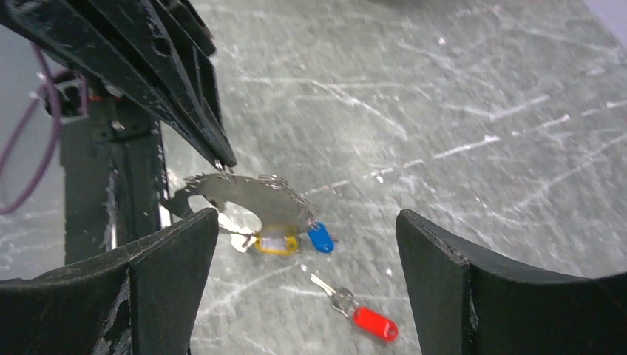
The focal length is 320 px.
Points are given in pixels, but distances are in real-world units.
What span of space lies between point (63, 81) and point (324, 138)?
0.369 m

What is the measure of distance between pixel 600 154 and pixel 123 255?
0.544 meters

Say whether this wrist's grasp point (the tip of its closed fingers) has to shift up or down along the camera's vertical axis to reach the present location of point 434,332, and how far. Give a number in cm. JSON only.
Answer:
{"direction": "down", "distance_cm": 3.1}

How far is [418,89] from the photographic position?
0.458 metres

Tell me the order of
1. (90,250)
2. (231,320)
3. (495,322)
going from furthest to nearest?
(90,250)
(231,320)
(495,322)

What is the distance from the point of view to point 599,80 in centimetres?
47.0

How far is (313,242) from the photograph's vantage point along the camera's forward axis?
35.7cm

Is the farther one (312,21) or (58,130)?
(312,21)

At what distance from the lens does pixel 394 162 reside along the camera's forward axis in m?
0.412

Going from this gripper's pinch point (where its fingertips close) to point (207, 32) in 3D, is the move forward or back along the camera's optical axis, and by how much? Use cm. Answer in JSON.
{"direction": "forward", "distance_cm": 6.4}

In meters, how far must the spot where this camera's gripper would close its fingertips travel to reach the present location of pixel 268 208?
0.105

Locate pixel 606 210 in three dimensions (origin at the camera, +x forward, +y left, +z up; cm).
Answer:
(39.0, -35.3, -4.2)

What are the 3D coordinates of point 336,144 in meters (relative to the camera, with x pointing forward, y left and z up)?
(0.422, -0.023, 0.041)

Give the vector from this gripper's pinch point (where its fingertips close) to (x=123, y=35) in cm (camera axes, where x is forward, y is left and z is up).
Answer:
(0.4, 8.9, 8.7)

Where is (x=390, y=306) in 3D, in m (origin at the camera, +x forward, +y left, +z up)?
(0.344, -0.076, -0.140)

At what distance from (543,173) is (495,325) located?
16.78 inches

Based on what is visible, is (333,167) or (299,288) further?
(333,167)

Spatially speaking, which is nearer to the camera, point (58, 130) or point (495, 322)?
point (495, 322)

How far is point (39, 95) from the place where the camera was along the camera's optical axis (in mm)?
438

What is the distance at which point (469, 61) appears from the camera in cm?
48.1

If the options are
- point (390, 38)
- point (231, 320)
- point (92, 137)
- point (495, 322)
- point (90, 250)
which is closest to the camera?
point (495, 322)

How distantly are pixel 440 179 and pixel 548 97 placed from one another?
0.219 m

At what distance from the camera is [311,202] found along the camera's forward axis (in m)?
0.389

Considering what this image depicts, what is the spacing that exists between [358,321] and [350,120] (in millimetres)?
250

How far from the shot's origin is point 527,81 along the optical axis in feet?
1.533

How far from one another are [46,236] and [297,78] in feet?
1.199

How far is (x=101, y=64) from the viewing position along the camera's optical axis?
15.8 centimetres
